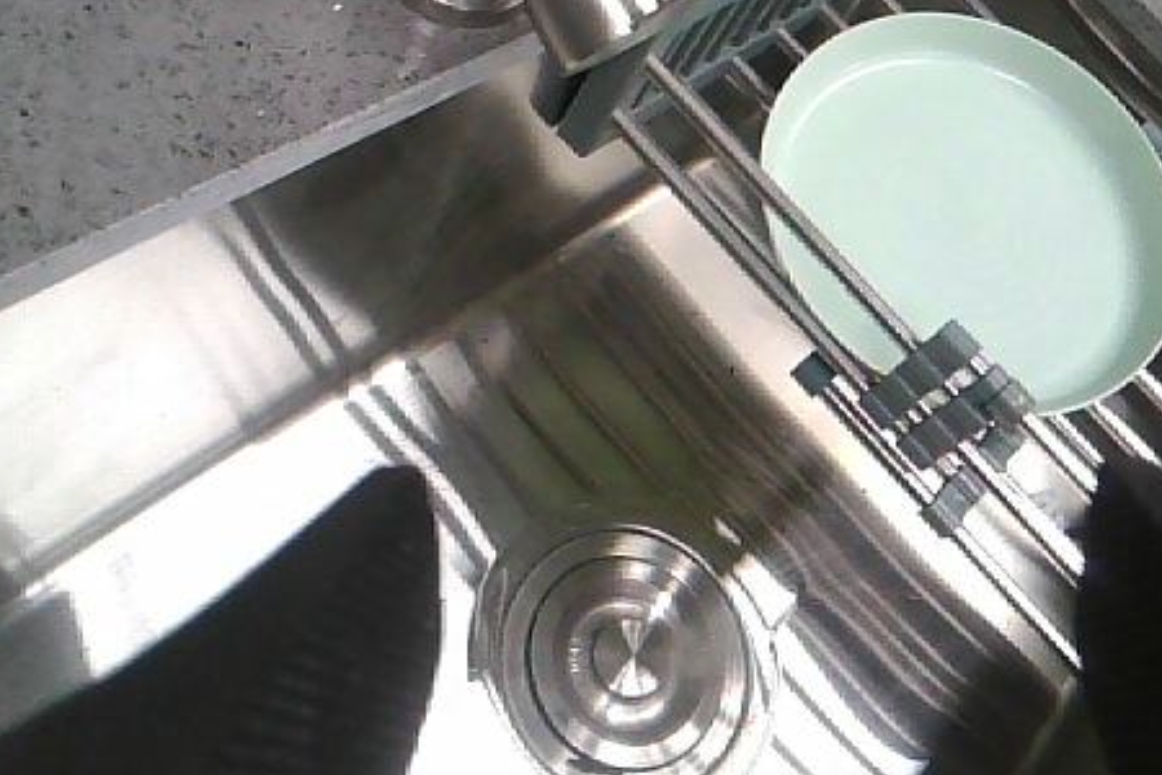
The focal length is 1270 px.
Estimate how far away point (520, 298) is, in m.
0.574
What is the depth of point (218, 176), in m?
0.344
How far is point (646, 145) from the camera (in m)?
0.467
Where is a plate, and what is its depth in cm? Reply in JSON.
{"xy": [979, 205], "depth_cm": 55.3}
